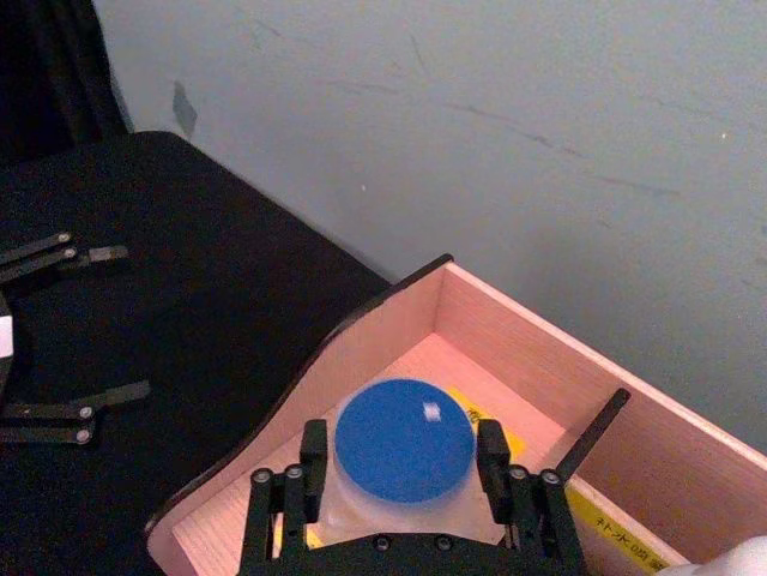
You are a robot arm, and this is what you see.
breadth of the blue-lidded jar: 4.5 cm.
viewer distance to the blue-lidded jar: 15.2 cm.
